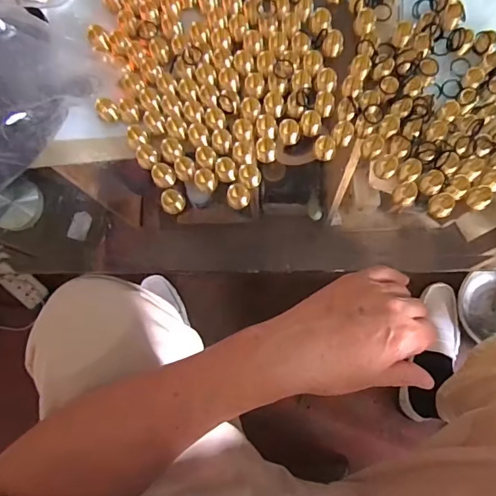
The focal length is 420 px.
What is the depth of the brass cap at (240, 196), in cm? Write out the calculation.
Endpoints: (238, 182), (238, 210)
Physical size: about 2.6 cm
Size in the image = 210 - 182 = 28 px
Depth = focal length * physical size / size in the image = 420 * 2.6 / 28 = 39.0 cm
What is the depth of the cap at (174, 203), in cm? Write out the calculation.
Endpoints: (172, 188), (172, 215)
Physical size: about 2.5 cm
Size in the image = 215 - 188 = 27 px
Depth = focal length * physical size / size in the image = 420 * 2.5 / 27 = 38.9 cm
